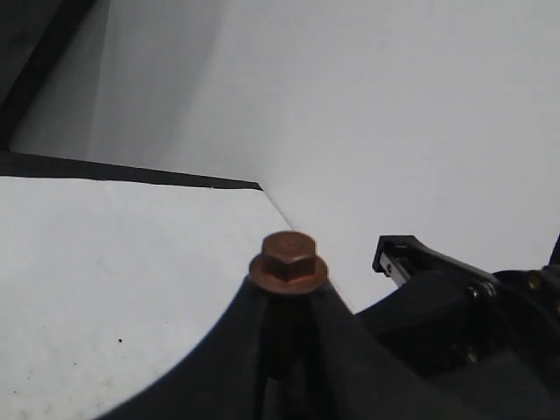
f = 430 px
Estimate the camera's range to the spot at pixel <438, 343>. 15.3 cm
Find the distance between the spot at pixel <129, 347> and the camera. 41.7 cm
the camera and the spot at pixel <530, 318> less than 30 cm apart? Yes or no? Yes
Looking at this photo, what's the depth of the spot at pixel <409, 325>? 14.4 cm
The spot at pixel <490, 334> closer than the spot at pixel <397, 176>? Yes or no? Yes
Could you estimate how far the spot at pixel <34, 232> is from the camera? 43.8 cm
